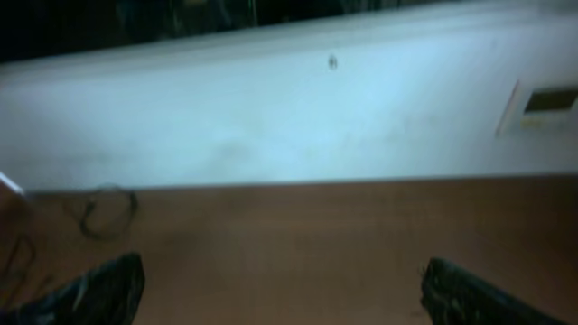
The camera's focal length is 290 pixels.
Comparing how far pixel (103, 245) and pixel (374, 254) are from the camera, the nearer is pixel (374, 254).
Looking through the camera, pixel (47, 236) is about 80 centimetres away.
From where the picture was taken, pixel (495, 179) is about 71 centimetres away.
